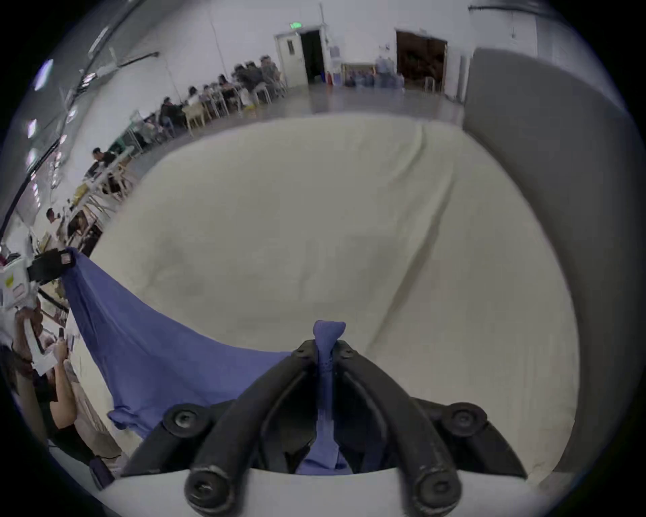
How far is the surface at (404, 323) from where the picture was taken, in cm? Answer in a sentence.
The estimated depth of the surface at (404, 323) from the camera is 26.0cm.

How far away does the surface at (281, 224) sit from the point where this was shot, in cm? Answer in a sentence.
Along the camera's viewing axis, the surface at (281, 224) is 39.4cm out.

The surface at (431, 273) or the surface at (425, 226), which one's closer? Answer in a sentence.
Between the surface at (425, 226) and the surface at (431, 273), the lens is nearest to the surface at (431, 273).

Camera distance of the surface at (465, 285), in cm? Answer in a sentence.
The surface at (465, 285) lies at roughly 27.4cm from the camera.

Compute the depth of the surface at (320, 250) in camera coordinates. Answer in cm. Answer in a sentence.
From the viewpoint of this photo, the surface at (320, 250) is 34.6cm away.

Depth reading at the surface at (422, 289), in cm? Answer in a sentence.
The distance from the camera to the surface at (422, 289) is 28.4cm.

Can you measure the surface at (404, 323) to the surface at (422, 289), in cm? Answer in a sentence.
A string stretched from the surface at (404, 323) to the surface at (422, 289) would measure 6.7cm.

